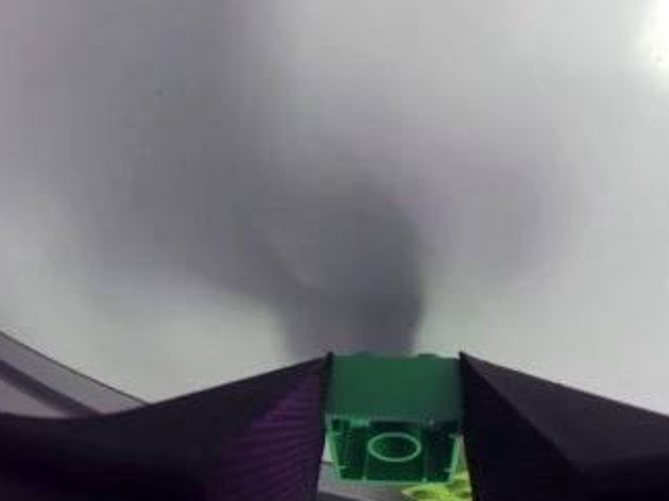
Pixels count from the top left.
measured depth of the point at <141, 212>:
13 cm
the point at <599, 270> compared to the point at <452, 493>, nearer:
the point at <599, 270>
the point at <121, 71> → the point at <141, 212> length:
4 cm
